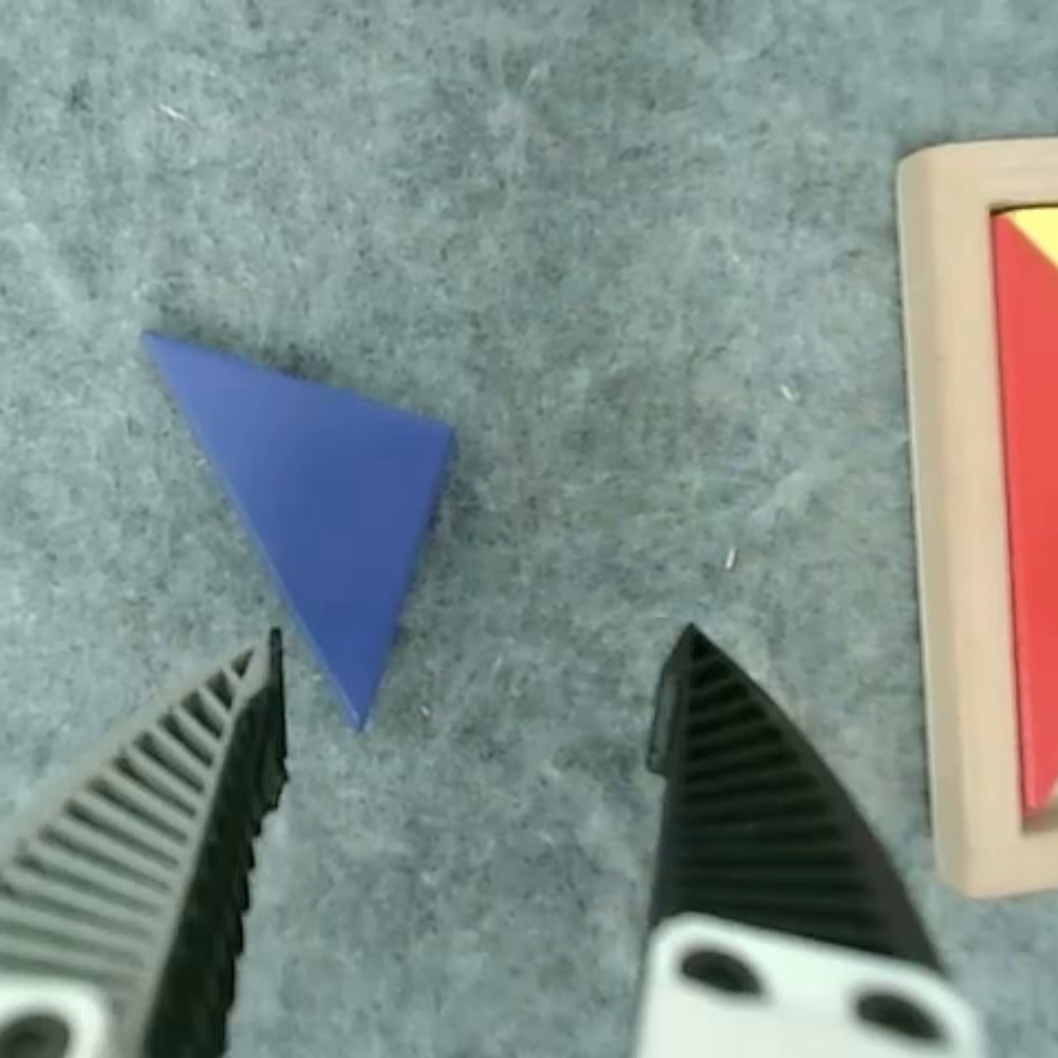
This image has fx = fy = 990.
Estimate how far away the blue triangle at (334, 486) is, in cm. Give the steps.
Real size ≈ 3.3 cm
Edges: (251, 532), (444, 426)
Size in the image = √((444 - 251)² + (532 - 426)²) = 220 px
Distance from the camera = focal length × real size / size in the image = 990 × 3.3 / 220 = 14.8 cm
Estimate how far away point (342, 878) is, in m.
0.158
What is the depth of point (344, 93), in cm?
15.5
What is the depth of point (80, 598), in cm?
15.2
